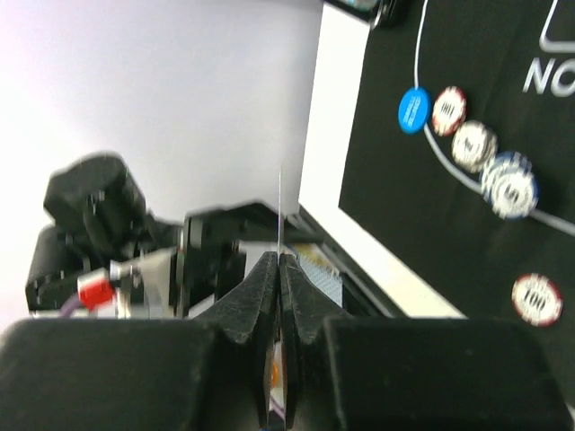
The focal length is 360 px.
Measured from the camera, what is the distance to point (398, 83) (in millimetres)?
444

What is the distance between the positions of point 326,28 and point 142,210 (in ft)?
1.547

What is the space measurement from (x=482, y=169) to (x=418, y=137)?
0.111 meters

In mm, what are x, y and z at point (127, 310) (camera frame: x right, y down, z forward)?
(-104, 63, 230)

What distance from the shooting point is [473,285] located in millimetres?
352

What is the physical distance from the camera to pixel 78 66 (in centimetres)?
58.3

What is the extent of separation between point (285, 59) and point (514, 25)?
0.452 meters

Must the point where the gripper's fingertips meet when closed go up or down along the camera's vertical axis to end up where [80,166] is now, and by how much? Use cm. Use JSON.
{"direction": "up", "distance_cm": 6.0}

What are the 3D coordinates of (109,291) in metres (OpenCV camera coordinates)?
(-0.118, 0.052, 0.236)

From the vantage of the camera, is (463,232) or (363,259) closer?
(463,232)

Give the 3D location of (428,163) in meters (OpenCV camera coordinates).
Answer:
(0.163, -0.058, 0.404)

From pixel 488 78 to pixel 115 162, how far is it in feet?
1.132

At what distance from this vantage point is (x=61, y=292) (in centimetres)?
31.8

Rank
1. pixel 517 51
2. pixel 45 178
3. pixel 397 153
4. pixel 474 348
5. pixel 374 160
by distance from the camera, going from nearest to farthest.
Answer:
pixel 474 348 → pixel 517 51 → pixel 397 153 → pixel 374 160 → pixel 45 178

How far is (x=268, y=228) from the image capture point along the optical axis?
30.9 centimetres

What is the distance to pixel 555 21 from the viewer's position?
0.884ft

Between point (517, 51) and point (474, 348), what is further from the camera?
point (517, 51)

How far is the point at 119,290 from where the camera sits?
0.785 feet

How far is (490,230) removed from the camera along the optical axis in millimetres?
330

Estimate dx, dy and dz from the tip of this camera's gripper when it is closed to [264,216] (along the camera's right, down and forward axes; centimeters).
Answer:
(-1.6, -1.6, 17.7)

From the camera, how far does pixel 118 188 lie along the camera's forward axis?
11.52 inches

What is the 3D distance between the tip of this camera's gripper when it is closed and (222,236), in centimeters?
15.0

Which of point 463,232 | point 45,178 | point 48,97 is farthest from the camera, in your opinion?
point 45,178

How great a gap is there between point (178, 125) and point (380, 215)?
1.372ft

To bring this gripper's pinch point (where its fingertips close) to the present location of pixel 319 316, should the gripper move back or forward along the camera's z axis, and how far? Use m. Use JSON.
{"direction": "back", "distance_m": 0.069}

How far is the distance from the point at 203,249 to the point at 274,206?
1.685ft
